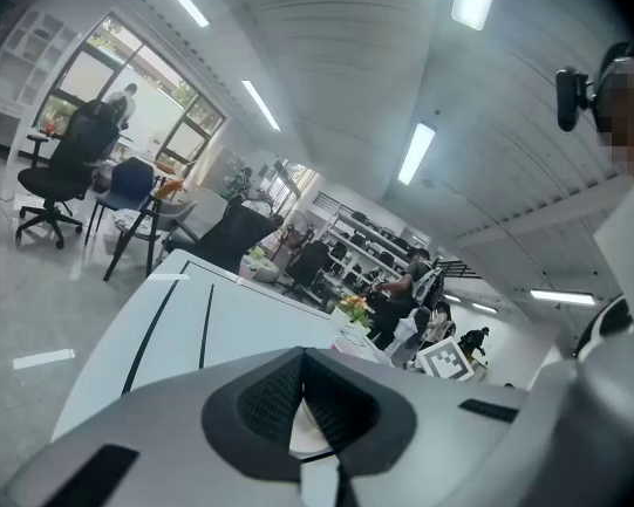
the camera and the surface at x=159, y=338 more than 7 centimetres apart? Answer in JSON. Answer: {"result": true}
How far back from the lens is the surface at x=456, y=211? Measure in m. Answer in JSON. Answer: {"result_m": 2.64}
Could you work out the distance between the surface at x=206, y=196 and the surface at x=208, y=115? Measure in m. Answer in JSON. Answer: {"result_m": 3.07}
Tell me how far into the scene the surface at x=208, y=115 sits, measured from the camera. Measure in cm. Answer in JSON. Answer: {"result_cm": 302}
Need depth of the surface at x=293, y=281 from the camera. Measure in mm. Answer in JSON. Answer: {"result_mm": 3329}
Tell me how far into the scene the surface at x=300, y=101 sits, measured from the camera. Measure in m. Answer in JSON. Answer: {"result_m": 2.41}
